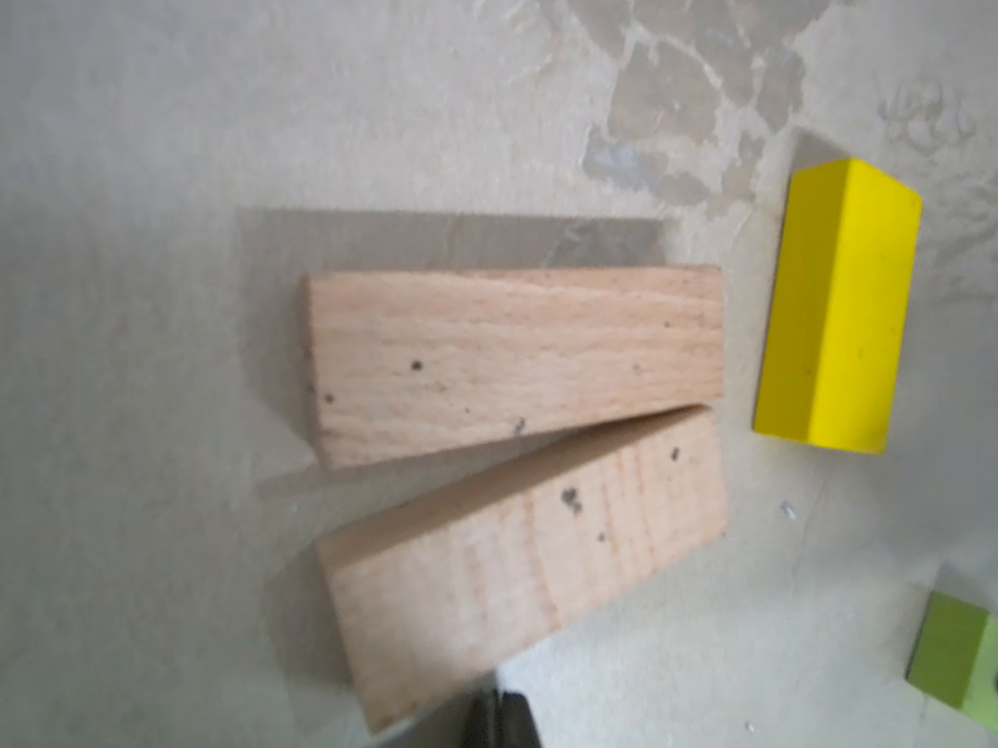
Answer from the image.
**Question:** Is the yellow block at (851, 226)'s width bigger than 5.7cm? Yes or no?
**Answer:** No.

